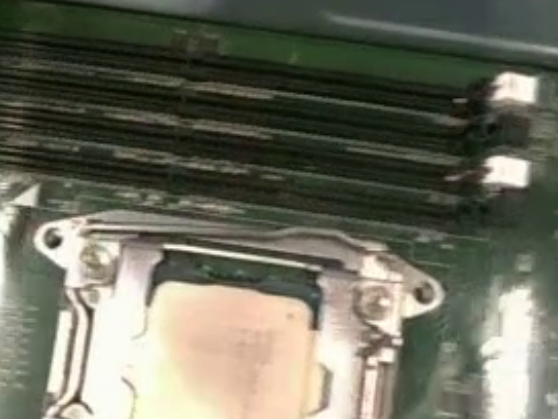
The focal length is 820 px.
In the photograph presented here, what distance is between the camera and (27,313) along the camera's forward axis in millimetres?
200

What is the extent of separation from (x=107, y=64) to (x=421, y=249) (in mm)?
94

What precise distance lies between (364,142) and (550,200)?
51mm

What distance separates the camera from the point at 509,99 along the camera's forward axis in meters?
0.21

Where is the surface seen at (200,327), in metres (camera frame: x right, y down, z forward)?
(-0.019, 0.029, 0.197)

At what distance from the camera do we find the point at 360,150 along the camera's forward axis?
21.6cm

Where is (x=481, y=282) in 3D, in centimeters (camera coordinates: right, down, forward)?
(5.1, 1.9, 21.4)

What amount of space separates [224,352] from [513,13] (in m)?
0.11

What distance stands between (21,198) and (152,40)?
54mm

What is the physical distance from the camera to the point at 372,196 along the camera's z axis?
214mm

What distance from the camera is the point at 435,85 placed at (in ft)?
0.72

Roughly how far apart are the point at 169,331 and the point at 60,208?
4.4 cm

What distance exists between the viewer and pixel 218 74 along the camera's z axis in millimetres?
214

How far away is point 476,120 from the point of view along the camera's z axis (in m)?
0.21

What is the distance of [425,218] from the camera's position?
213mm

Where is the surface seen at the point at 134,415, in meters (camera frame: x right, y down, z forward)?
(-0.035, 0.050, 0.192)

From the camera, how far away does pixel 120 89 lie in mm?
211

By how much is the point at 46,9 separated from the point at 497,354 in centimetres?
14.8
